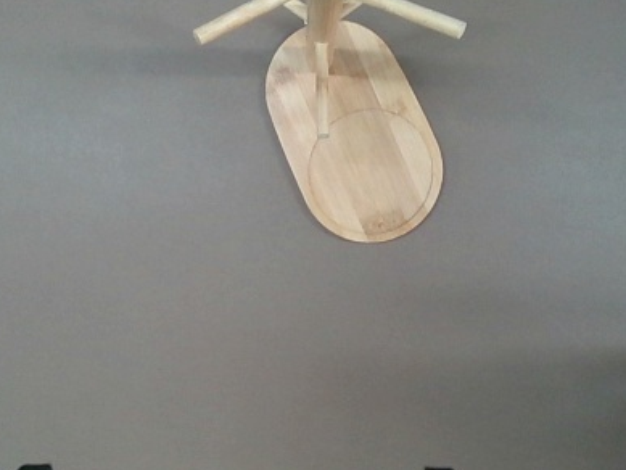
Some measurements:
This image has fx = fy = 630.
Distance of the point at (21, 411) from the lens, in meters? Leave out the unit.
0.620
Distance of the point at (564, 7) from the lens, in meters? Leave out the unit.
0.617
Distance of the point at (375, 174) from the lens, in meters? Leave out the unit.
0.609
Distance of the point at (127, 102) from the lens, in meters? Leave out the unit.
0.610
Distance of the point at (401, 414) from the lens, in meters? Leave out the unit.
0.629
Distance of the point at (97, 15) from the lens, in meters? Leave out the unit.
0.606
